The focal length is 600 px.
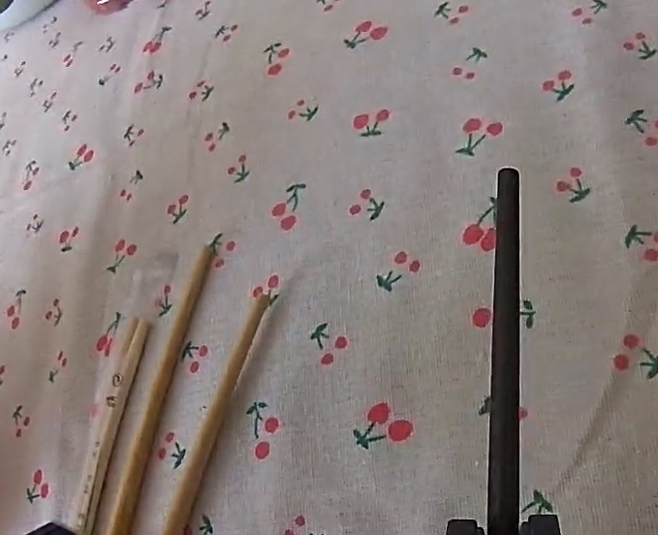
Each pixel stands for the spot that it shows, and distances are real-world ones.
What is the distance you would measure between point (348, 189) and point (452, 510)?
0.371 feet

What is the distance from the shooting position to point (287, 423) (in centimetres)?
21.4

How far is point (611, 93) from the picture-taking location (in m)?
0.207

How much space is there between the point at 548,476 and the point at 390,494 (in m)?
0.044

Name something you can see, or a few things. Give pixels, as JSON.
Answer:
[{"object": "black chopstick", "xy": [504, 353]}]

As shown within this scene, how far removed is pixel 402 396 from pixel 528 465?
1.66 inches

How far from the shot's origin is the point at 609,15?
0.727 ft

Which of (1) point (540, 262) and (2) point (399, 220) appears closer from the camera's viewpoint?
(1) point (540, 262)

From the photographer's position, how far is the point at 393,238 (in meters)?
0.224

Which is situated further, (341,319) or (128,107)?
(128,107)

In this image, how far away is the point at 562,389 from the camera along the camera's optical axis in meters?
0.176

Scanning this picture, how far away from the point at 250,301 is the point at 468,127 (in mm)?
92

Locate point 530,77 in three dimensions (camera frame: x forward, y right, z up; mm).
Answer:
(226, 64, 64)

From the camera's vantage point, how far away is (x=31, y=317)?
0.996ft

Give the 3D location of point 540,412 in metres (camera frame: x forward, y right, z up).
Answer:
(0.176, 0.054, -0.037)

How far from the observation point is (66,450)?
258 mm

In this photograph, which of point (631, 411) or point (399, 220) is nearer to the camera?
point (631, 411)

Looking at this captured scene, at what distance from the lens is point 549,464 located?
0.554 ft
